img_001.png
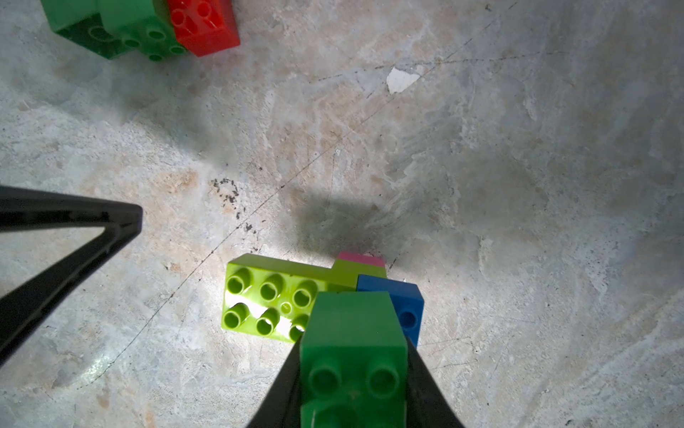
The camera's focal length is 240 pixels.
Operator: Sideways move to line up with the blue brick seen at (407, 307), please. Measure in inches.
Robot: right by 1 in
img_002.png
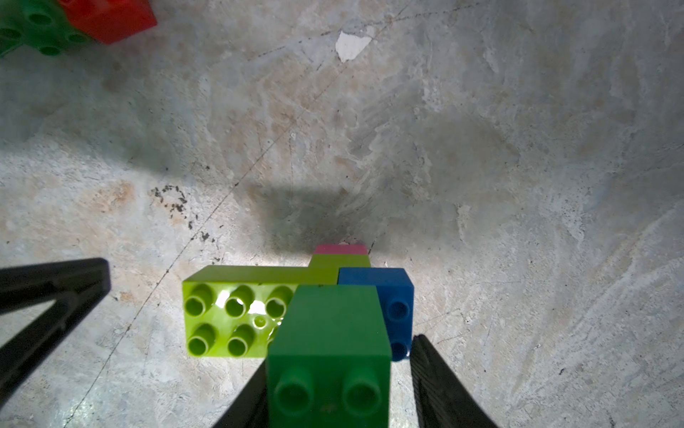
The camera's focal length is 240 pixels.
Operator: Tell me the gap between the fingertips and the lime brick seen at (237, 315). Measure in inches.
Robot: 2 in
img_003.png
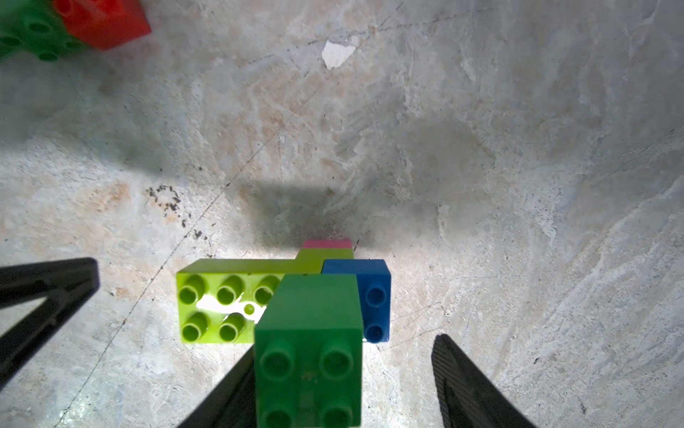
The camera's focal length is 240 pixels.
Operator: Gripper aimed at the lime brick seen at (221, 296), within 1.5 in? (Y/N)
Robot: N
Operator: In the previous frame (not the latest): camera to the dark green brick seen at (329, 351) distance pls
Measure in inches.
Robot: 2 in
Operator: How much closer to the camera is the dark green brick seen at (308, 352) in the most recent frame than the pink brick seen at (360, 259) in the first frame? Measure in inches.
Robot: 3 in
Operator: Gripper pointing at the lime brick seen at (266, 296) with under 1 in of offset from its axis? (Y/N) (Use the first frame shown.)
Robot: N
